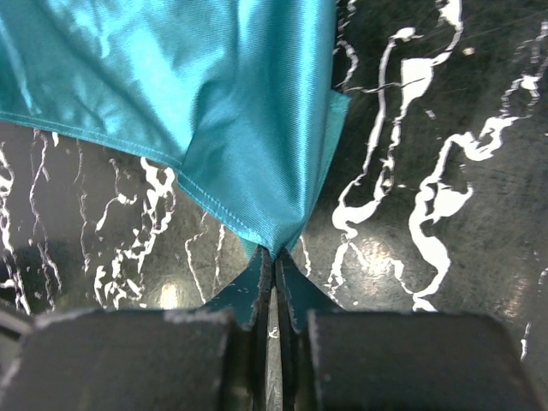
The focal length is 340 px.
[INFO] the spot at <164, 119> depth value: 20 centimeters
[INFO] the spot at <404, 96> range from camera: 16 centimeters
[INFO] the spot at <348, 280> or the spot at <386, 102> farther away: The spot at <348, 280>
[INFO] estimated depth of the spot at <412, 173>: 17 centimeters
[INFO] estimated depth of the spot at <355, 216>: 18 centimeters
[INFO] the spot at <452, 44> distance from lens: 15 centimeters
